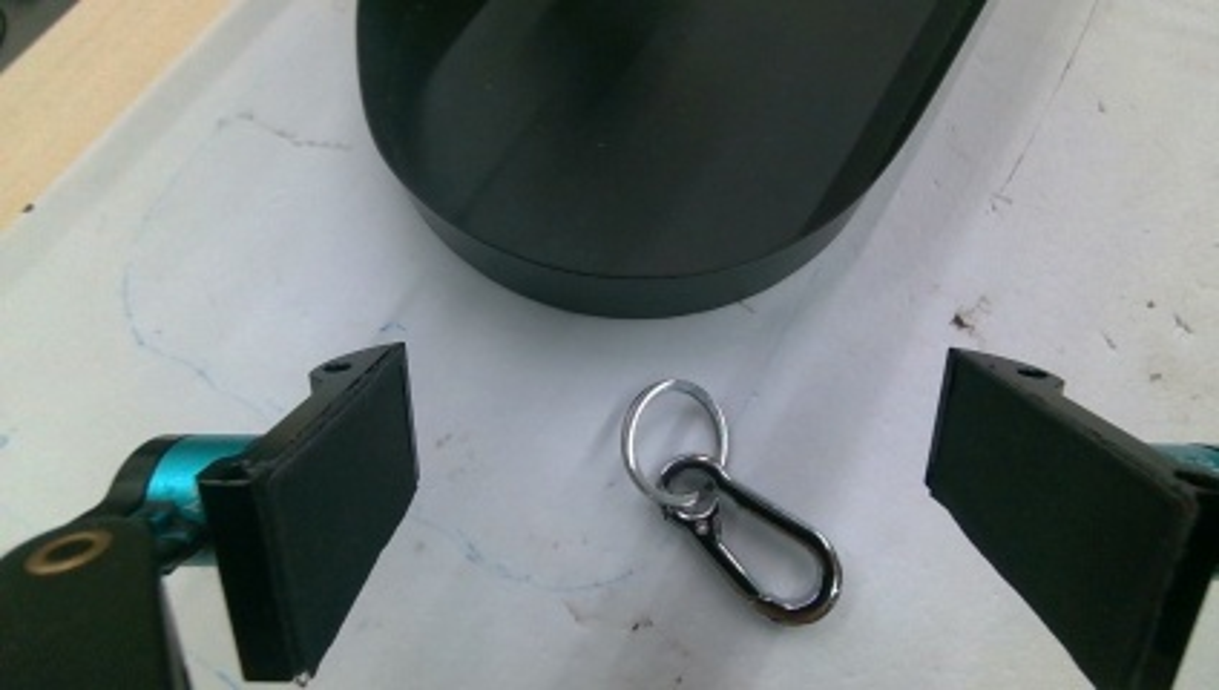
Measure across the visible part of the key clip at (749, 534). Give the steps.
Physical size ≈ 6.6 cm
Endpoints: (638, 398), (817, 616)
Apparent size = √((817 − 638)² + (616 − 398)²) = 282 px
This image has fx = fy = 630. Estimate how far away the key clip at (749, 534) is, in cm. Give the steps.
Distance = focal length × physical size ÷ apparent size = 630 × 6.6 ÷ 282 = 14.7 cm
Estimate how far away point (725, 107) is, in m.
0.186
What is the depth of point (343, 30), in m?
0.199
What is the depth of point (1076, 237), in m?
0.173
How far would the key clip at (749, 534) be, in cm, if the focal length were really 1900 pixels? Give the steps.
Distance = focal length × physical size ÷ apparent size = 1900 × 6.6 ÷ 282 = 44.5 cm
